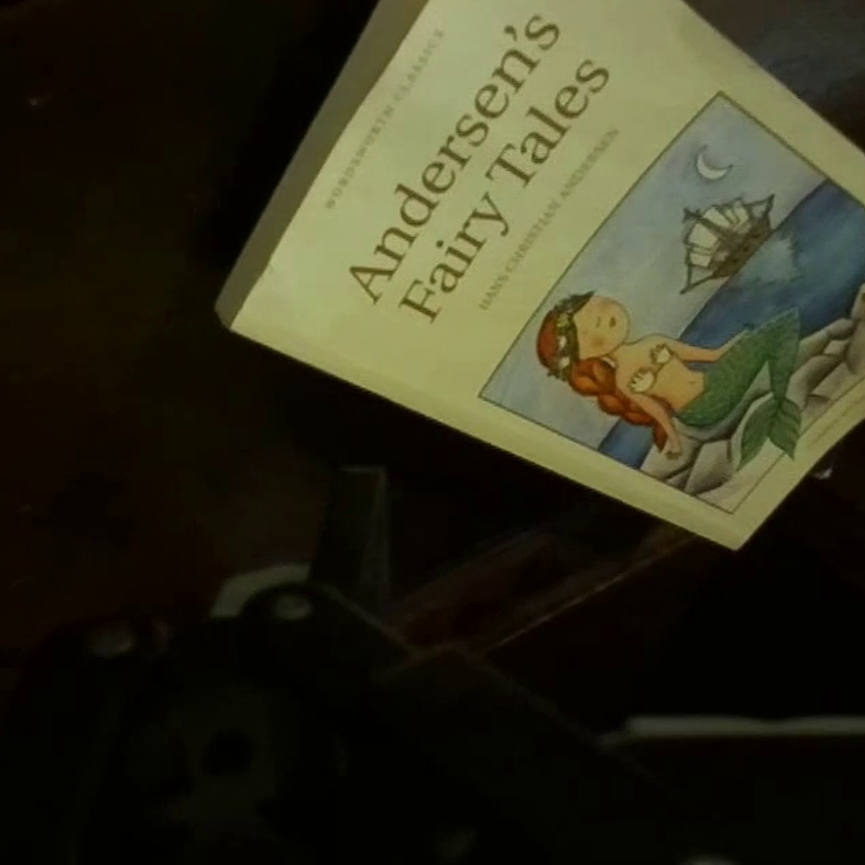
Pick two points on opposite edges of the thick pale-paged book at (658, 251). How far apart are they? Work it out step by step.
Real size ≈ 12.3 cm
Opposite edges: (543, 464), (758, 67)
Size in pixels = √((758 - 543)² + (464 - 67)²) = 451 px
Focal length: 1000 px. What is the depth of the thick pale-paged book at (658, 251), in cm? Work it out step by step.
Depth = focal length · real size / size in pixels = 1000 · 12.3 / 451 = 27.3 cm
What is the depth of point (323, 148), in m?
0.239
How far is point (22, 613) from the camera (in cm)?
30.6
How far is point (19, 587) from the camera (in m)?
0.302
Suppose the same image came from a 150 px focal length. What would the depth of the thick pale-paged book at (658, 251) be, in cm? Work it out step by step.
Depth = focal length · real size / size in pixels = 150 · 12.3 / 451 = 4.1 cm
